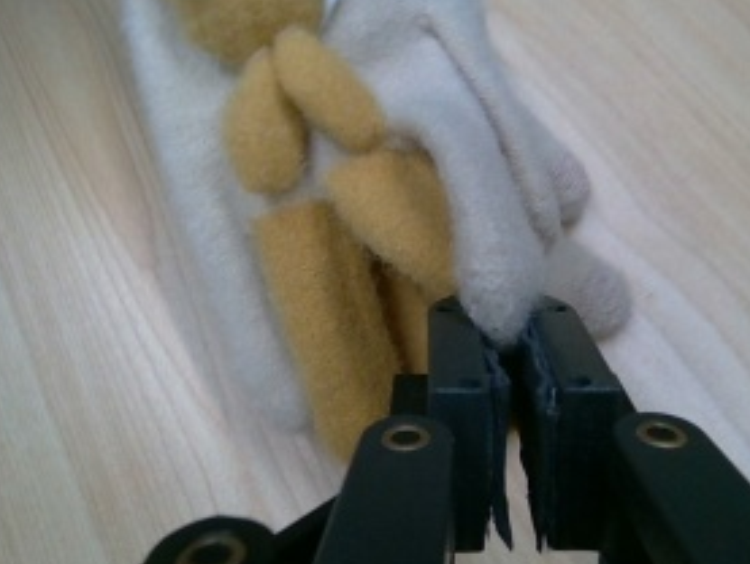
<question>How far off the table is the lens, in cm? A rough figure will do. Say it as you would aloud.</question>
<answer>Sixteen centimetres.</answer>
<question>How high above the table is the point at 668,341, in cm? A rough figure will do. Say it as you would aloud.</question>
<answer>Zero centimetres.</answer>
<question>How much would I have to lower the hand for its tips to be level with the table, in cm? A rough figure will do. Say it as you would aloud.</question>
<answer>Five centimetres.</answer>
